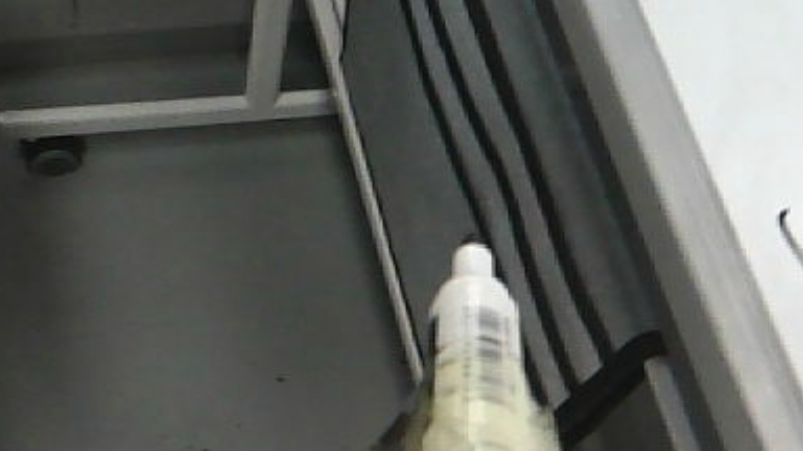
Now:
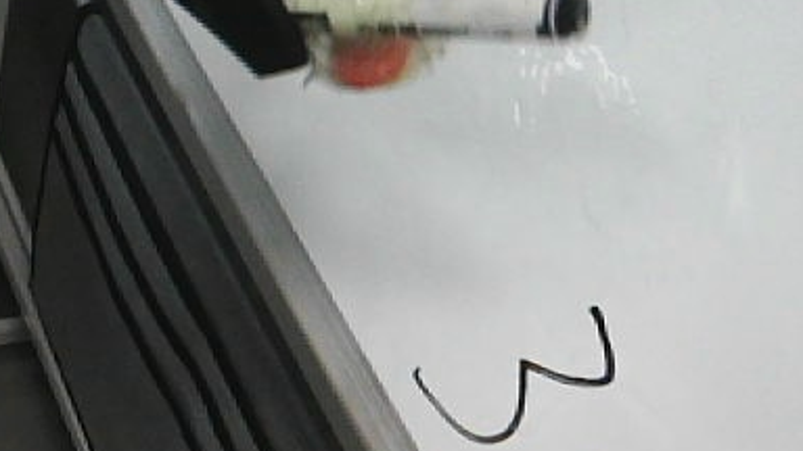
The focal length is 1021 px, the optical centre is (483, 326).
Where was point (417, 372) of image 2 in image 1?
[783, 216]
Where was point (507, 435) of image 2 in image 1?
out of view
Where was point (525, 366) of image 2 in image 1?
out of view
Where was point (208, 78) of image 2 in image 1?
out of view
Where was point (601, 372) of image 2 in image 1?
out of view
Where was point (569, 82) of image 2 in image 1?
out of view
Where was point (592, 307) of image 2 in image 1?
out of view
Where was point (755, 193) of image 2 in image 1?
out of view
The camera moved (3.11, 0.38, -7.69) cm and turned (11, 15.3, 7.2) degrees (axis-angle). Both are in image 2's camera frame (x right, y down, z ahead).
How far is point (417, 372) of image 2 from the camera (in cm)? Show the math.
In image 1: (783, 216)
Lens distortion: small
Without the rotation = (783, 216) rotated by (-11, -15.3, -7.2) degrees = (498, 395)
Shift in x = 498 - 417 = 81 px
Pixels from centre = 498 - 483 = 15 px
Depth = (focal length * move right - pixels from centre * move ahead) / shift = (1021 * 3.11 - 15 * (-7.69)) / 81 = (3175.31 - (-115.35)) / 81 = 3290.66 / 81 = 40.6 cm
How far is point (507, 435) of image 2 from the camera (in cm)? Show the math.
In image 1: out of view, so can't triangulate
Depth by eye ~ 39.3 cm
